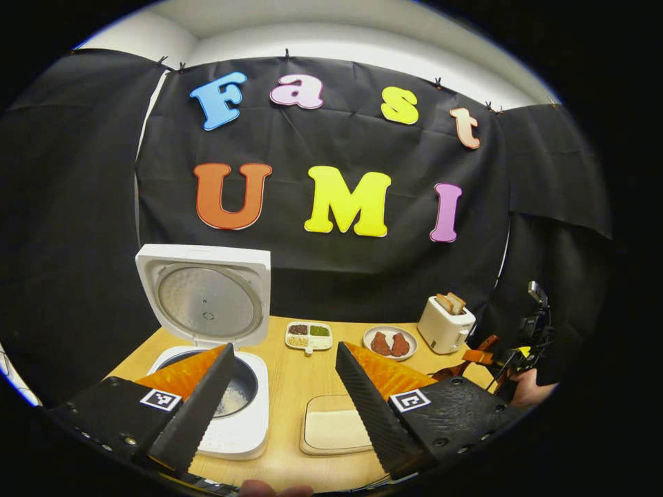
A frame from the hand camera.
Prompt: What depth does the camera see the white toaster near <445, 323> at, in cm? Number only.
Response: 56.1

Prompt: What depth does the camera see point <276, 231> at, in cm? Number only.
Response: 79.7

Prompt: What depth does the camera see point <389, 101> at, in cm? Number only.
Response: 72.6

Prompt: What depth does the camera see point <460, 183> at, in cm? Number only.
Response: 82.4

